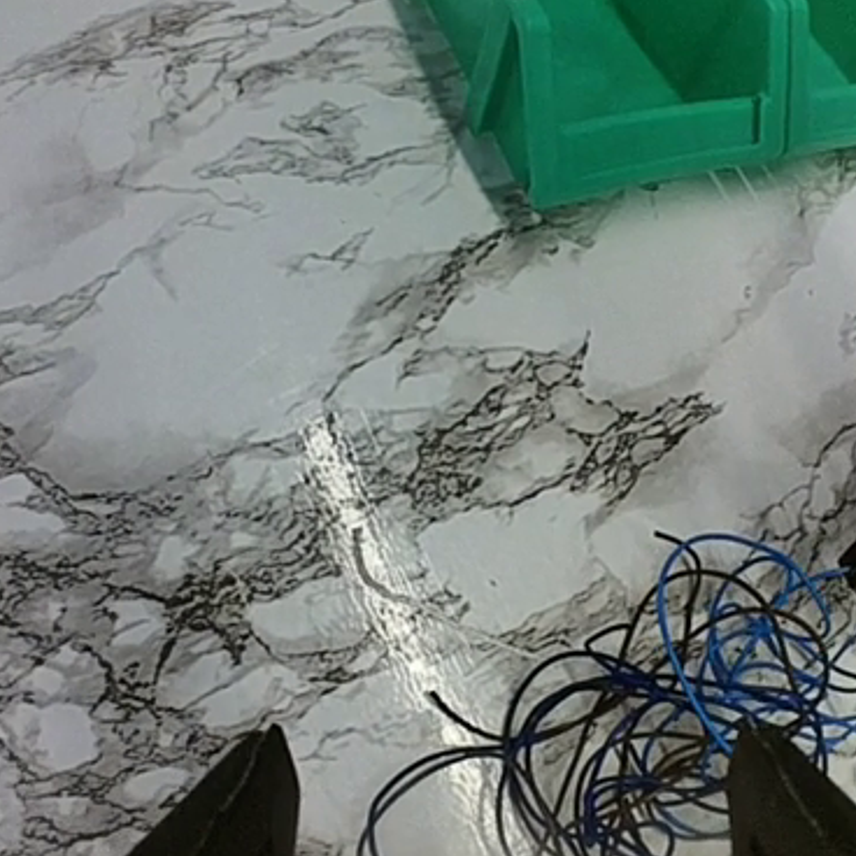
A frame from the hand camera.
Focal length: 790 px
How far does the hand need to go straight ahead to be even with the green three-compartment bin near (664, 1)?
12.5in.
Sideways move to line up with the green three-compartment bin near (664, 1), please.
Right by 2.9in.
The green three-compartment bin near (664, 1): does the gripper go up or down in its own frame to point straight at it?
Up.
